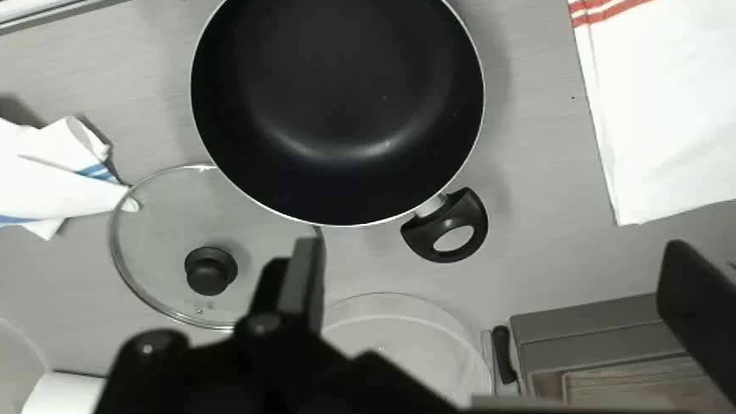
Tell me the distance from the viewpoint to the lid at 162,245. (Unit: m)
0.724 metres
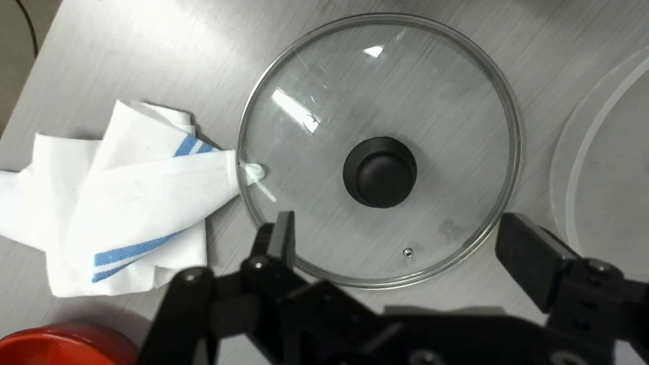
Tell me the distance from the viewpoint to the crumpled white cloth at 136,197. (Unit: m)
0.299 metres
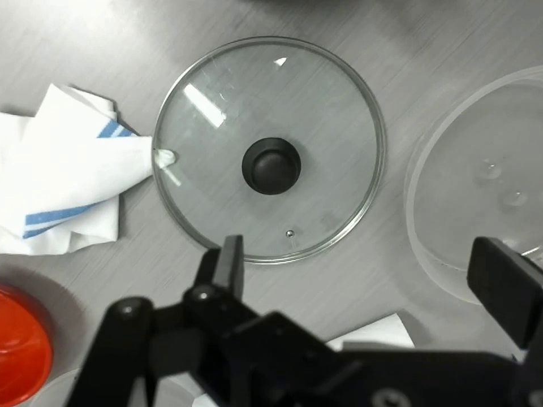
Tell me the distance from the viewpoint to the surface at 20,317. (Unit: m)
0.474 metres
